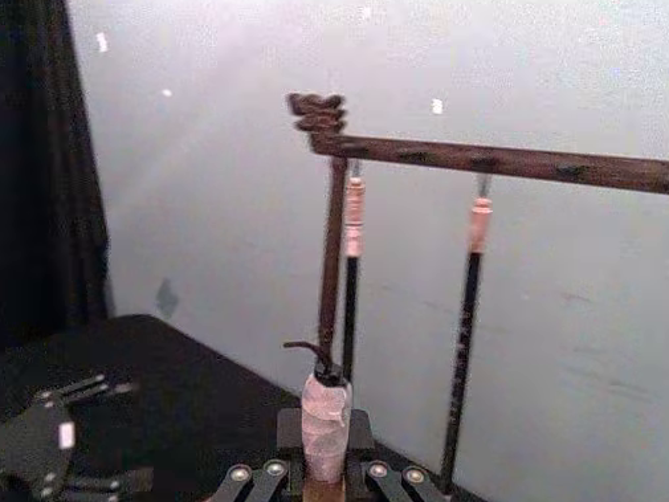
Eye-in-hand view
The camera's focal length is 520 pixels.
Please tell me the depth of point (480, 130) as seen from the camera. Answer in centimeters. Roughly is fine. 44 cm.
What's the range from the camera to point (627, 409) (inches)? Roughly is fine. 16 in.
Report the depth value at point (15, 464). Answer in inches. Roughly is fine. 13 in.
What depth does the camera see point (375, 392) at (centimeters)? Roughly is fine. 57 cm.
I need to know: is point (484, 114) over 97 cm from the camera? No.
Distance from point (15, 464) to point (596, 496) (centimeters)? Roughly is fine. 44 cm.
